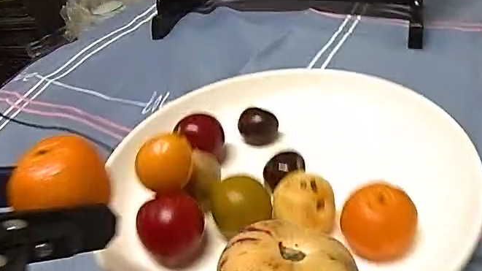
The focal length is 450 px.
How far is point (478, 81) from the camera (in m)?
0.408
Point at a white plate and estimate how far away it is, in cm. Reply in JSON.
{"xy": [360, 128], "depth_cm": 34.8}
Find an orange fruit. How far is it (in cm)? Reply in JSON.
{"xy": [60, 171], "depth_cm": 15.4}
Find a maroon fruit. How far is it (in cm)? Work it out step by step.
Location: (170, 223)
Edge pixels: (151, 199), (196, 256)
Span in pixels = √((196 - 151)² + (256 - 199)²) = 73 px
Actual span ≈ 4.2 cm
Distance = focal length × actual span / span in pixels = 450 × 4.2 / 73 = 25.9 cm
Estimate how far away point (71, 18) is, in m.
1.260
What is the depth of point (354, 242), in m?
0.249
